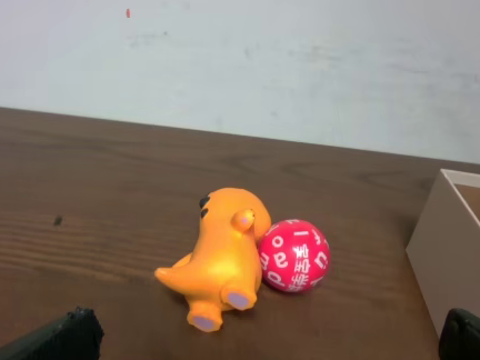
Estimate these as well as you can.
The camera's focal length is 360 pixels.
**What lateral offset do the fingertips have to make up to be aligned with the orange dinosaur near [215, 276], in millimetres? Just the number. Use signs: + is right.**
-34

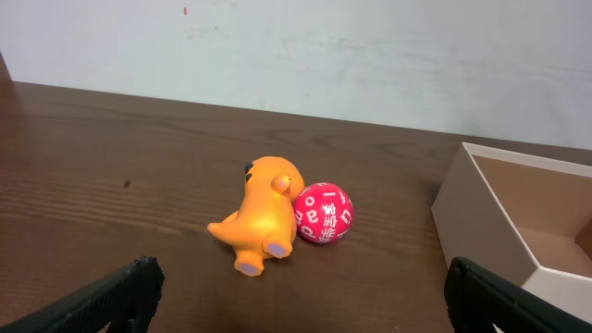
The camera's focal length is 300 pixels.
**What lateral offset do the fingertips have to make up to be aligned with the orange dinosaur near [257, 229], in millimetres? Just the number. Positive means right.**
-34

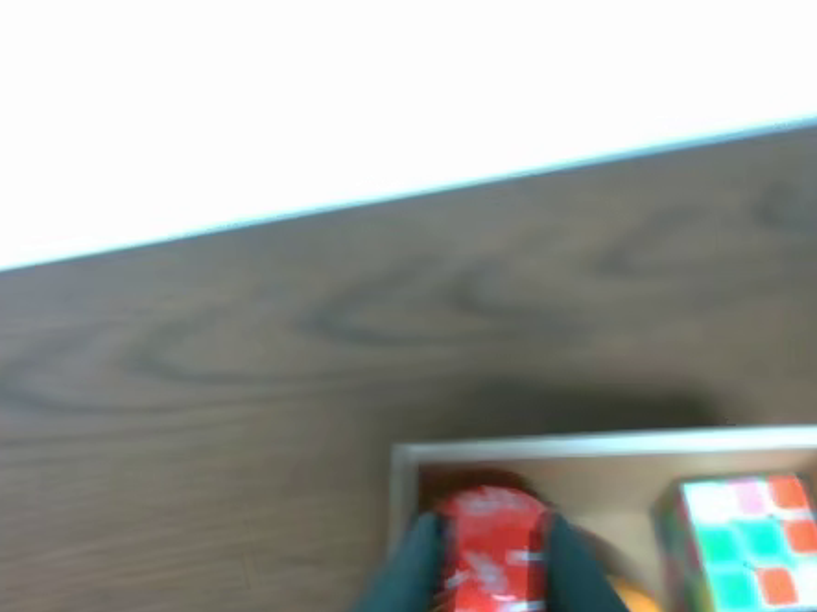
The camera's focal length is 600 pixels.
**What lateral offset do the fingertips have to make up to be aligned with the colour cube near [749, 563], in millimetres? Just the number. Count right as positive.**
114

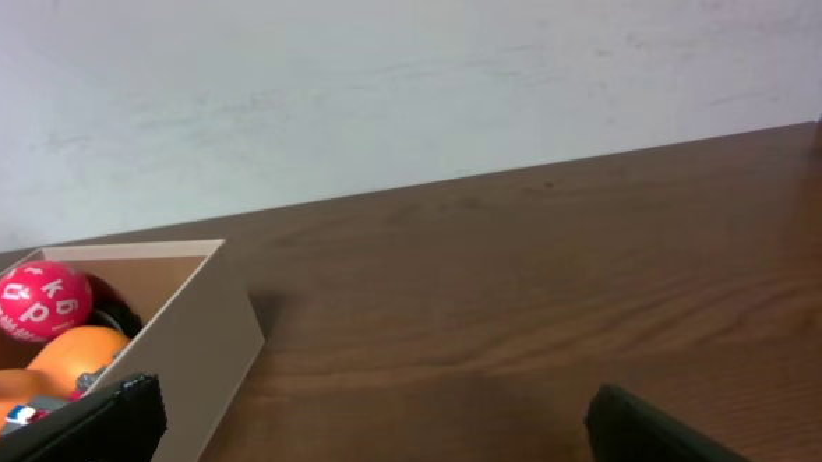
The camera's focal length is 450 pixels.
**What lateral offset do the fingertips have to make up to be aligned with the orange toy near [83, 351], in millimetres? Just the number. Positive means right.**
-208

